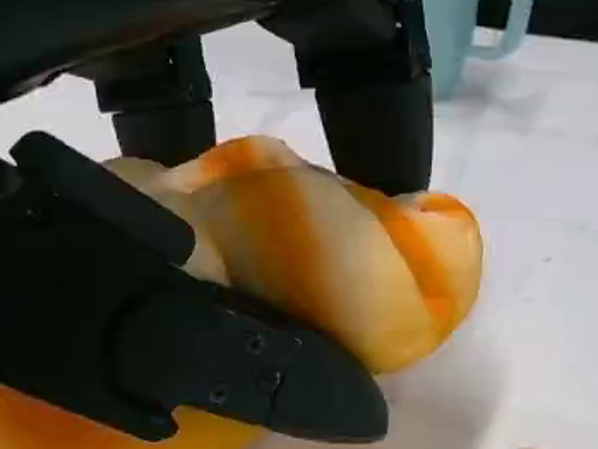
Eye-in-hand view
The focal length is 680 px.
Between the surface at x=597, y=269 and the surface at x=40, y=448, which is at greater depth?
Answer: the surface at x=597, y=269
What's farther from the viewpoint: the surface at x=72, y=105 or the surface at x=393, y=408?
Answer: the surface at x=72, y=105
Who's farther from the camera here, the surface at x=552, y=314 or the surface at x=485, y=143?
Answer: the surface at x=485, y=143
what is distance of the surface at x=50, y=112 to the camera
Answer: 0.349 m
